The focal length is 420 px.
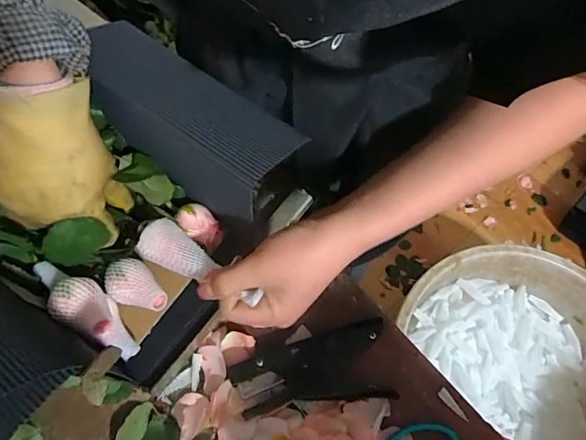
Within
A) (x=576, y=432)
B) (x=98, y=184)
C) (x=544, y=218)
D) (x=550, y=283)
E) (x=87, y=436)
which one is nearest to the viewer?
(x=98, y=184)

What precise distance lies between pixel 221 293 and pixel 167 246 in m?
0.064

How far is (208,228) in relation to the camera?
367 millimetres

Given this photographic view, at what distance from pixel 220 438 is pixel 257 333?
3.83 inches

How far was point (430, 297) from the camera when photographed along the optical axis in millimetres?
1072

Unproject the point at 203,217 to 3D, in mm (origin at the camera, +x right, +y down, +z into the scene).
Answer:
(-78, -2, 367)

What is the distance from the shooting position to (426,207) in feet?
1.014

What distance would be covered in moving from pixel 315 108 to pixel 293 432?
11.23 inches

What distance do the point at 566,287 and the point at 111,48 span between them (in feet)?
3.646

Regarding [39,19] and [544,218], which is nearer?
[39,19]

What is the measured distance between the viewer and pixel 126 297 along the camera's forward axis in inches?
13.27

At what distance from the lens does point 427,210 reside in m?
0.311

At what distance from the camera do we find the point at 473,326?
101.6cm

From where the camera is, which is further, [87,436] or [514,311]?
[514,311]

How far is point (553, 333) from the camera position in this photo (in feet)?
3.424

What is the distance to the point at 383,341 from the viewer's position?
422 millimetres

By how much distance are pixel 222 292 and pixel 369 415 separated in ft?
0.648

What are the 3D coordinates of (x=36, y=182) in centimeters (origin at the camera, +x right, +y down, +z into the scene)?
(-18.3, -2.6, 29.9)

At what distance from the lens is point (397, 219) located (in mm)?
311

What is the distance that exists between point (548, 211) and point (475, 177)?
4.558ft

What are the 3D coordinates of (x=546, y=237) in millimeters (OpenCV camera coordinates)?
(856, 57, 1417)

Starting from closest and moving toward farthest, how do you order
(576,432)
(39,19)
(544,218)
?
(39,19) < (576,432) < (544,218)

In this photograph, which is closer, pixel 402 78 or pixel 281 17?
pixel 281 17
